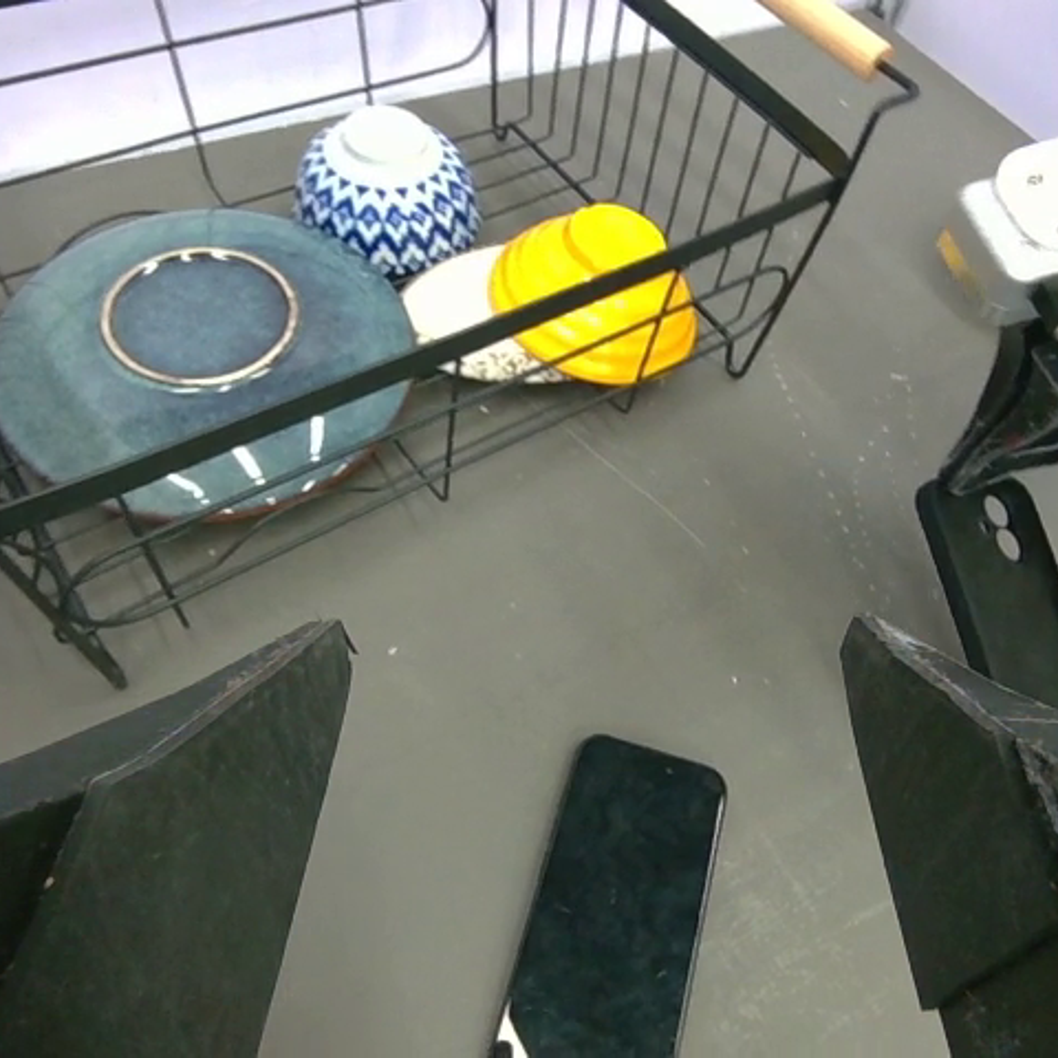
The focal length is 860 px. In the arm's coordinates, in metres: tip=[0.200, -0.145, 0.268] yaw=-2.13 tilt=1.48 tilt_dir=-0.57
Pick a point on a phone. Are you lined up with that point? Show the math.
Phone: at (602, 979)
Spot straight below the gripper: (516, 926)
Error right in the picture: about 0.035 m
Error up in the picture: about -0.020 m
Picture right, in the arm's axes = (cos(yaw), sin(yaw)) = (cos(-2.13), sin(-2.13)) = (-0.531, -0.848)
Picture up, in the arm's axes = (-sin(yaw), cos(yaw)) = (0.848, -0.531)
Move = error right * picture right + error up * picture up = 0.035 * (-0.531, -0.848) + (-0.020) * (0.848, -0.531) = (-0.036, -0.019) m
Goal = tip + move = (0.200, -0.145) + (-0.036, -0.019) = (0.164, -0.164) m
Distance to move = sqrt((-0.036)^2 + (-0.019)^2) = 0.041 m
Lined up (within 0.02 m)? 0.041 >= 0.02, so no
